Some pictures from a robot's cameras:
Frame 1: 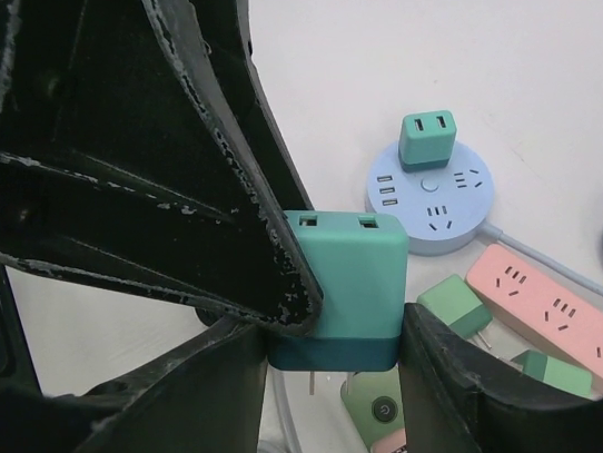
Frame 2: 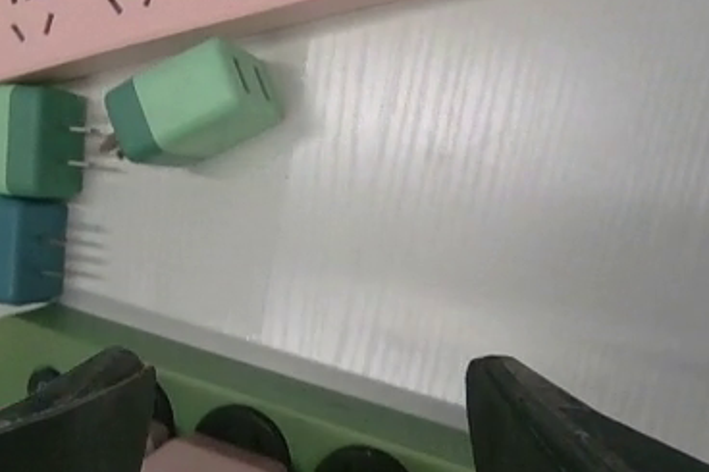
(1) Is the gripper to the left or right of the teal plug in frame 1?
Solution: Left
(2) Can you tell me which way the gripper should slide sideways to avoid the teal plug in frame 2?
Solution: Right
